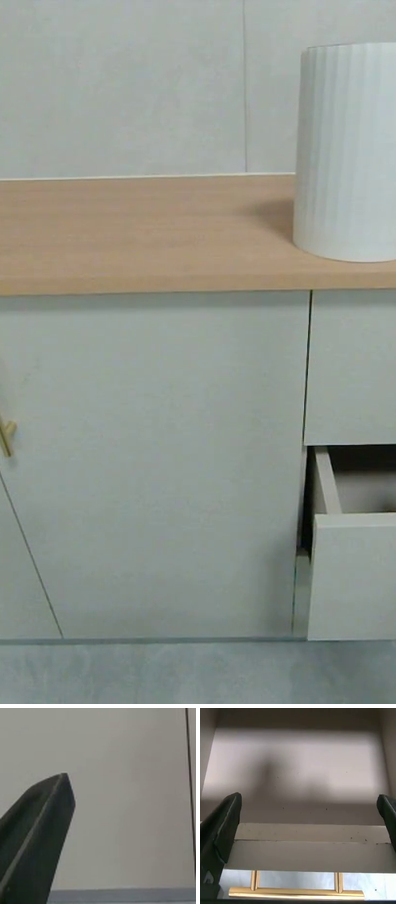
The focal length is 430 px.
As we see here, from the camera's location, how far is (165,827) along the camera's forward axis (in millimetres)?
651

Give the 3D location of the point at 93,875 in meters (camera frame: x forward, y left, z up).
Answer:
(0.749, 0.005, -0.117)

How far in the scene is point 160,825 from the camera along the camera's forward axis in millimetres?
650

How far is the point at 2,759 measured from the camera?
0.609m

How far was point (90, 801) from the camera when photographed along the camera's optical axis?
0.637 m

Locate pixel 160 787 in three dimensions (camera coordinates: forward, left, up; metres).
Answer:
(0.601, -0.088, 0.025)

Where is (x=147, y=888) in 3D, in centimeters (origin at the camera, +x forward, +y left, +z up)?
(75.5, -8.7, -14.4)

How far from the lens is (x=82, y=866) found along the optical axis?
734 mm

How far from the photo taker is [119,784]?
1.994 ft

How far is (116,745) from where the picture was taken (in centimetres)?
56.6

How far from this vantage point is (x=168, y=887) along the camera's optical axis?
0.745 m

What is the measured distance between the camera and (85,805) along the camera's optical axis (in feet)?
2.113
